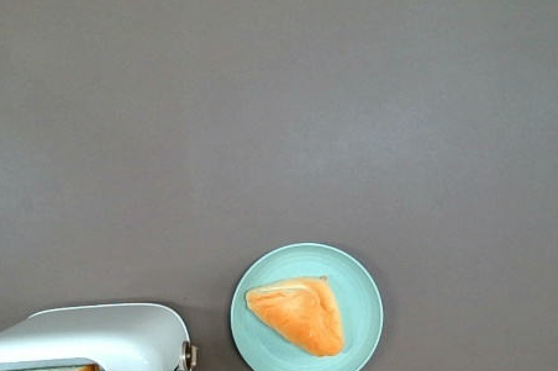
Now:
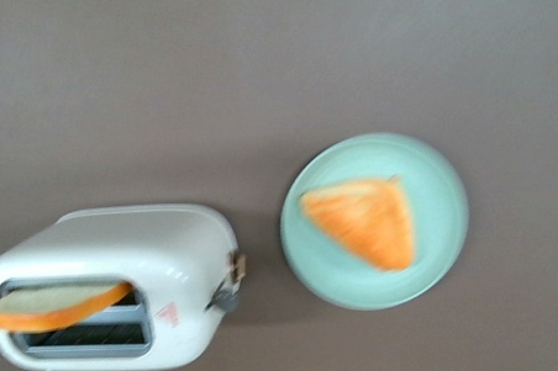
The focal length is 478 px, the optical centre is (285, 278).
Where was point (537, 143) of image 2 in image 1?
[434, 248]
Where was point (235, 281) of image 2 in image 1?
[188, 367]
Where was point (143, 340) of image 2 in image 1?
out of view
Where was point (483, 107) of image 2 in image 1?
[388, 221]
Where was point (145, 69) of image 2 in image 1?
[116, 192]
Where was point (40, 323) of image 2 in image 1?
out of view
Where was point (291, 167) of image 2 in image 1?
[238, 269]
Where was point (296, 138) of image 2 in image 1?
[241, 246]
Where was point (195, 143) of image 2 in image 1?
[156, 250]
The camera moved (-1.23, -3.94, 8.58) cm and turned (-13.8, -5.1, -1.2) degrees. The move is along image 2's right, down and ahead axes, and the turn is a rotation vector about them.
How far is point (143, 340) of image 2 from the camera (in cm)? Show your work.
In image 1: out of view, so can't triangulate
Depth ≈ 46.6 cm
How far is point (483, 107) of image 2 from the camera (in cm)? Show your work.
In image 1: (388, 221)
Lens distortion: small
With the camera's turn undone = (388, 221) rotated by (13.8, 5.1, 1.2) degrees = (444, 98)
Parallax in x = 444 - 483 = -39 px
Pixels from centre = 444 - 285 = 159 px
Depth = (focal length · move right - pixels from centre · move ahead) / parallax = (478 · (-1.23) - 159 · 8.58) / (-39) = (-587.94 - 1364.22) / (-39) = -1952.16 / (-39) = 50.1 cm
